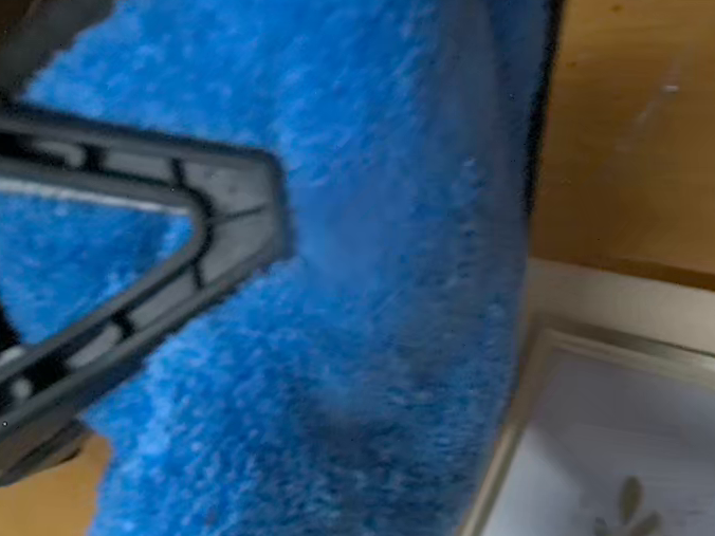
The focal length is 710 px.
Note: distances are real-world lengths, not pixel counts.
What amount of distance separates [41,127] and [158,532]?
0.058 metres

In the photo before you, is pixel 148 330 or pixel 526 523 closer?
pixel 148 330

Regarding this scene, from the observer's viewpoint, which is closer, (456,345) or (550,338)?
(456,345)

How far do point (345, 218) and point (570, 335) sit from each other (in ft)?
0.528

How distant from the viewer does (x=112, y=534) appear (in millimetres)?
106

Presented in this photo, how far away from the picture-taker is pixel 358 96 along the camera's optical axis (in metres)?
0.102

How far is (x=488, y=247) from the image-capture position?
0.114m

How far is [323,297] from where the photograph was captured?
106 mm

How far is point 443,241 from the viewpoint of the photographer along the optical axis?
10.8 centimetres

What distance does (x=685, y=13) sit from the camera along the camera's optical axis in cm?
28.9

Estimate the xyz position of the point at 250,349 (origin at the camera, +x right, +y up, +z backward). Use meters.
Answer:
(-0.016, -0.012, -0.105)

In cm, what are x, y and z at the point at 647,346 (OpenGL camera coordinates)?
(9.3, -2.4, -22.9)

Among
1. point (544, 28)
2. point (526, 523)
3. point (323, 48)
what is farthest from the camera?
point (526, 523)

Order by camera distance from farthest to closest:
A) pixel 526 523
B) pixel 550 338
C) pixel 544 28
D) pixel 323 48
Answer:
pixel 550 338 → pixel 526 523 → pixel 544 28 → pixel 323 48

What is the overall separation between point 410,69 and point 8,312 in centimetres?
6.9

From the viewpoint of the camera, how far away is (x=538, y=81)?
0.131 m

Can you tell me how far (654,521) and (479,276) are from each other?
0.130 metres

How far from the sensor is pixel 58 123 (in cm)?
10.8

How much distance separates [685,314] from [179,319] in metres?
0.177

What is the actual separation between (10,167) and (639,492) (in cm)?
18.5

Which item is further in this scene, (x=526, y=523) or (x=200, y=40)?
(x=526, y=523)

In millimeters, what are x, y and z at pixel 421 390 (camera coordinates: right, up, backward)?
(10, -19, -113)

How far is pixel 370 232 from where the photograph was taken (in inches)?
4.14
